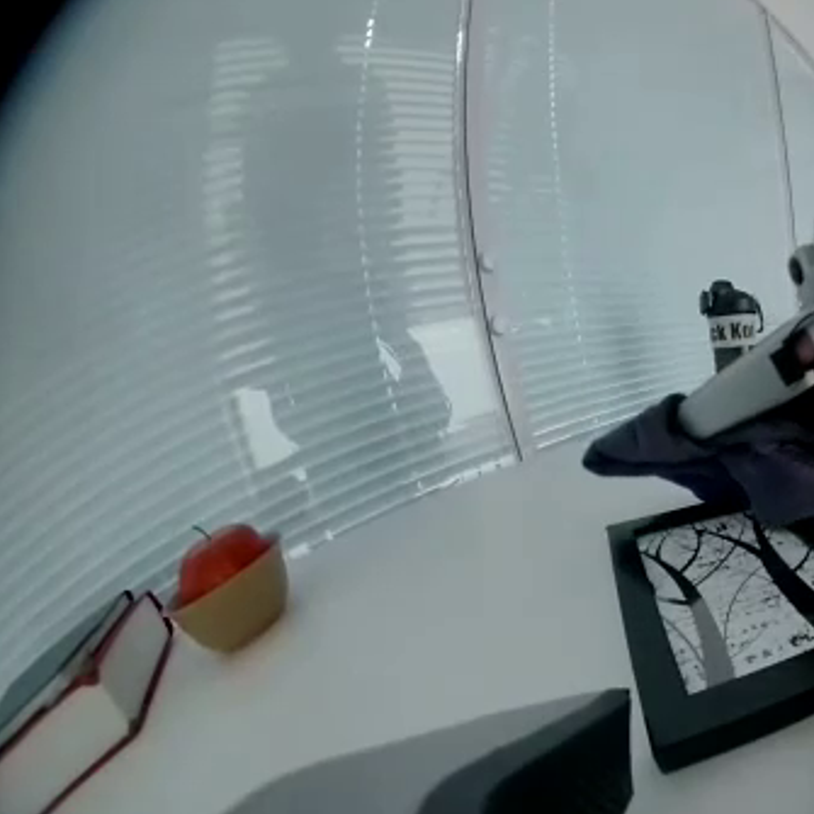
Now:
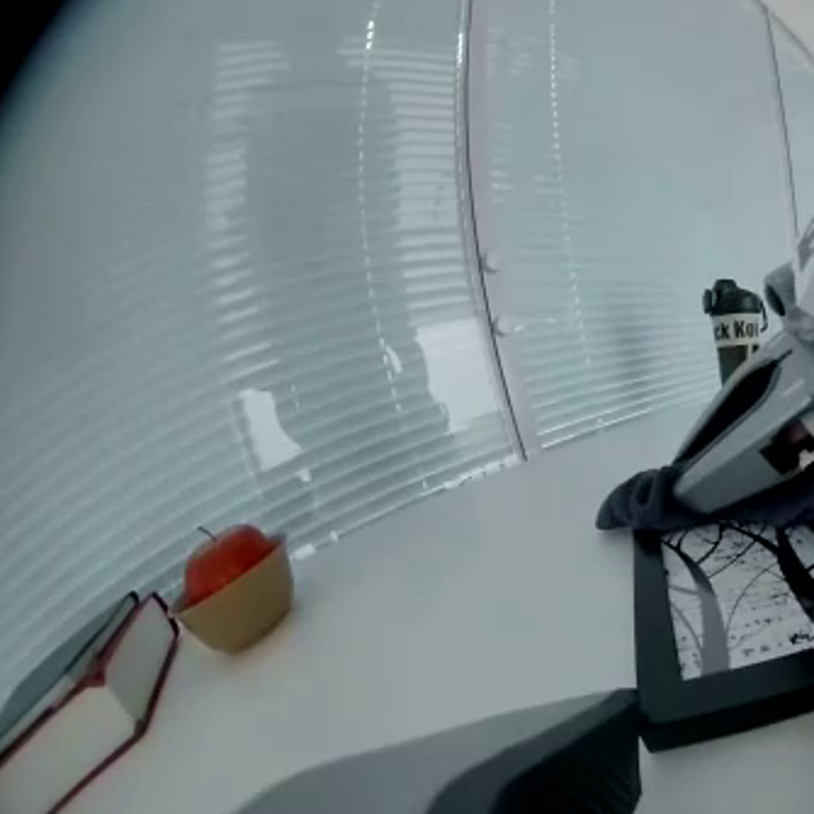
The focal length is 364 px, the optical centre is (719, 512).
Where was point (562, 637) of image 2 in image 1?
[556, 638]
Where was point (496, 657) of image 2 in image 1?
[490, 657]
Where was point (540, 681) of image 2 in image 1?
[533, 682]
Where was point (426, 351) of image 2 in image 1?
[422, 350]
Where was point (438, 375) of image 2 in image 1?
[434, 375]
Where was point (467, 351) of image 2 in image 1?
[463, 351]
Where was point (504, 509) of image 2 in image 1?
[499, 509]
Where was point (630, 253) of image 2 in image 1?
[627, 254]
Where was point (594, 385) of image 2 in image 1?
[590, 385]
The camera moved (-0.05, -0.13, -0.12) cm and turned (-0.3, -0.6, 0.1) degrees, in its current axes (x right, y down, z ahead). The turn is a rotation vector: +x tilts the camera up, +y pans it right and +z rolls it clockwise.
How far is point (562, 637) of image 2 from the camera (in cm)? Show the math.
In image 1: (556, 638)
Lens distortion: too large to triangulate
Estimated depth ≈ 15.8 cm
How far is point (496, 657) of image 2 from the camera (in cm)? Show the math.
In image 1: (490, 657)
Lens distortion: too large to triangulate
Estimated depth ≈ 14.7 cm
